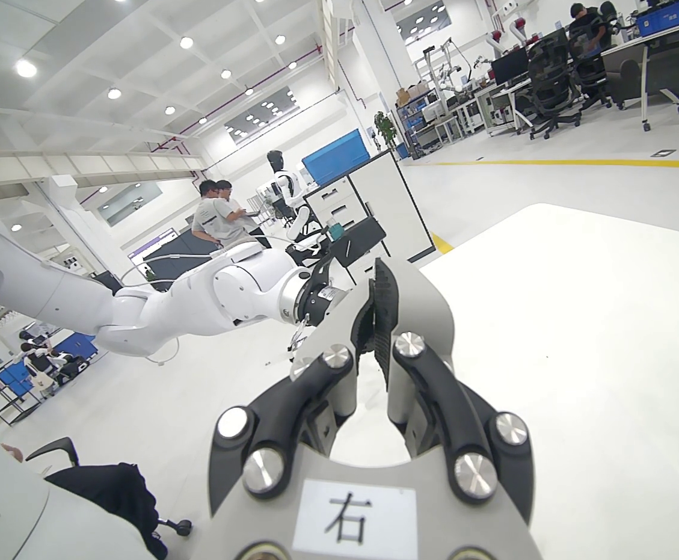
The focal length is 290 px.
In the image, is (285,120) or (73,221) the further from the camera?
(285,120)

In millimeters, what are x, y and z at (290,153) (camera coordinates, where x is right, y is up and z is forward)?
(-1060, 2776, 6209)

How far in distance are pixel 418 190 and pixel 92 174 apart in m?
5.44

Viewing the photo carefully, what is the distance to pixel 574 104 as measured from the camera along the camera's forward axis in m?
3.51

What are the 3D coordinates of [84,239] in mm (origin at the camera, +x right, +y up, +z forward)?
(-3722, 592, 4131)

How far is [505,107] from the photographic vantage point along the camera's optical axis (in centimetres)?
413.7

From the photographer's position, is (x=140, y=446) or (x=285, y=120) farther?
(x=285, y=120)

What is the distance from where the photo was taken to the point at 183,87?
16.348 feet

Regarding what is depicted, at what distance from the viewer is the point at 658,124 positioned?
204.4cm

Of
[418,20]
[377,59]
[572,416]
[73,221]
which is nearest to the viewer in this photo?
[572,416]

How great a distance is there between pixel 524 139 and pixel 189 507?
5.20 meters

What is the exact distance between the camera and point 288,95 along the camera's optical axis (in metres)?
6.01

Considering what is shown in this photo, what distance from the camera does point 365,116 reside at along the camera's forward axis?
6074 mm

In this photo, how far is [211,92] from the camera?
5506 millimetres

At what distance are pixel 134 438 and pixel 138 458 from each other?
37.1cm

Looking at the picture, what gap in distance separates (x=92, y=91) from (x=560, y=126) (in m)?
6.59

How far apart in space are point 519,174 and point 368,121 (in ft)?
13.85

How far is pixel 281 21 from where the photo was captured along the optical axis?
15.134 feet

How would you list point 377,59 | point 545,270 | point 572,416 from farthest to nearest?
point 377,59, point 545,270, point 572,416

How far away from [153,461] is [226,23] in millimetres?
5579

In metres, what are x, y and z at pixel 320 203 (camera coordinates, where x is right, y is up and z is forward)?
(-0.128, 0.562, 2.057)

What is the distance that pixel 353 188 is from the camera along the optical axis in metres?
2.04

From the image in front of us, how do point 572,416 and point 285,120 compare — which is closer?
point 572,416
